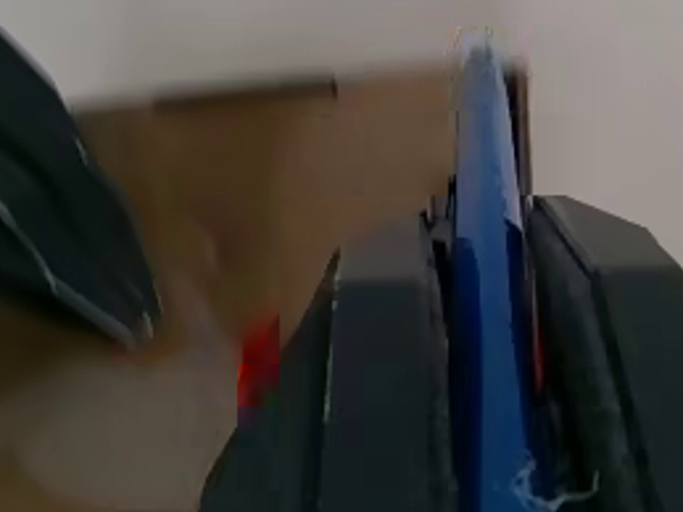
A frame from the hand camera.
In this photo, does the point at 523,489 lie less than 0.03 metres from the point the shot was taken from?
A) No B) Yes
-> A
The point at 109,252 is how far from the camera?
A) 0.310 metres B) 0.077 metres C) 0.154 metres
-> C
what depth is the point at 599,262 at
A) 0.030 metres B) 0.048 metres C) 0.075 metres
-> C
Work out how far the point at 534,386 is from the camera's viewpoint.
A) 0.109 metres B) 0.164 metres C) 0.073 metres
-> C
Need depth of the point at 183,299 from the camera.
A) 0.406 metres B) 0.259 metres C) 0.165 metres D) 0.637 metres
-> C
In this picture, how far from the camera is the point at 404,386?
A) 0.031 metres B) 0.067 metres
-> B
